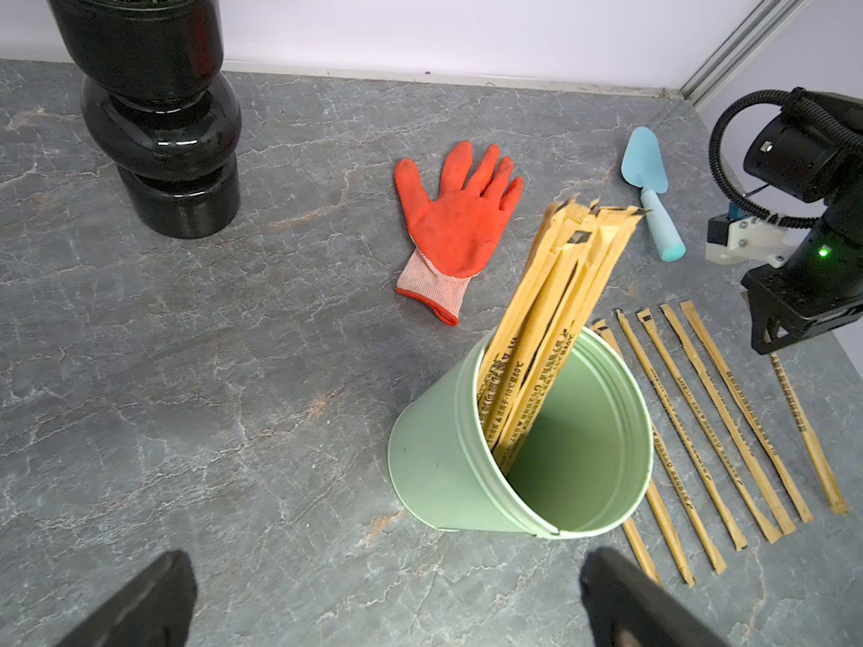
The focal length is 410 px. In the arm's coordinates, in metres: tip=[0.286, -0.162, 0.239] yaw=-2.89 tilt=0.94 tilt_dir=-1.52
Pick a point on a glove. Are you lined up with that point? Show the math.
Glove: at (457, 225)
Where the gripper would land, going straight down: (301, 557)
Gap right in the picture ≈ 0.138 m
Gap up in the picture ≈ 0.291 m
Picture right, in the arm's axes = (cos(yaw), sin(yaw)) = (cos(-2.89), sin(-2.89)) = (-0.969, -0.249)
Picture up, in the arm's axes = (-sin(yaw), cos(yaw)) = (0.249, -0.969)
Move = gap right * picture right + gap up * picture up = 0.138 * (-0.969, -0.249) + 0.291 * (0.249, -0.969) = (-0.061, -0.316) m
Goal = tip + move = (0.286, -0.162) + (-0.061, -0.316) = (0.225, -0.478) m
Distance to move = sqrt((-0.061)^2 + (-0.316)^2) = 0.322 m
Lined up (within 0.02 m)? 0.322 >= 0.02, so no
